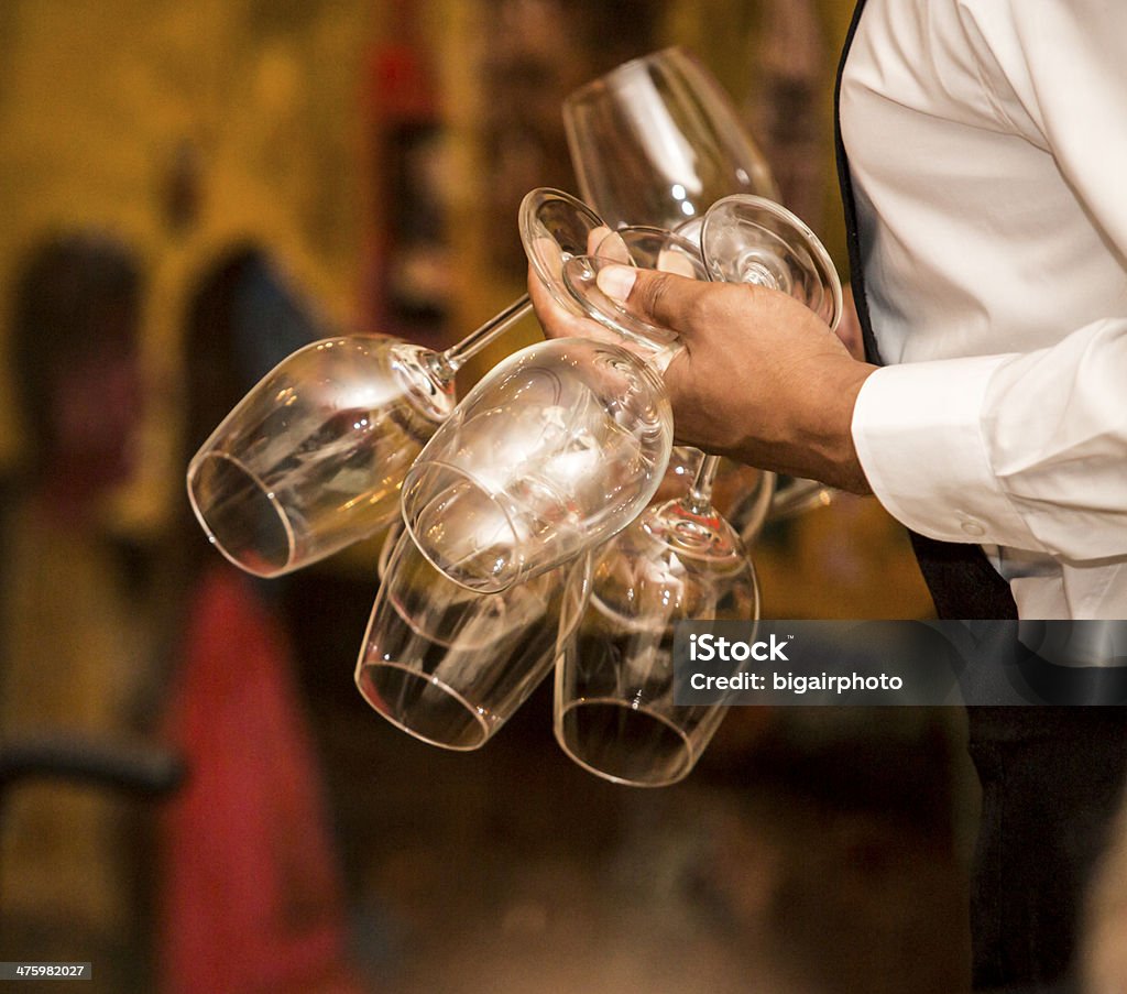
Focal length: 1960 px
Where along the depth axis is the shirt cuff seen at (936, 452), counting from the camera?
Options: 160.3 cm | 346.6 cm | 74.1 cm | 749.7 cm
74.1 cm

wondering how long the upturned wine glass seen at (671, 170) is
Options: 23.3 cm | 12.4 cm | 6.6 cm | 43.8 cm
23.3 cm

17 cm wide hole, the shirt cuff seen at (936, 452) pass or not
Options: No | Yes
Yes

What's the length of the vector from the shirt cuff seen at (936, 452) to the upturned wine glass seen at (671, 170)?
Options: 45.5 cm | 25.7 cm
25.7 cm

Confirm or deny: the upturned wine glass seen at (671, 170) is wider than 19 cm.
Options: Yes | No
No

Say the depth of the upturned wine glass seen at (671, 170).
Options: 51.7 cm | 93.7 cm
93.7 cm

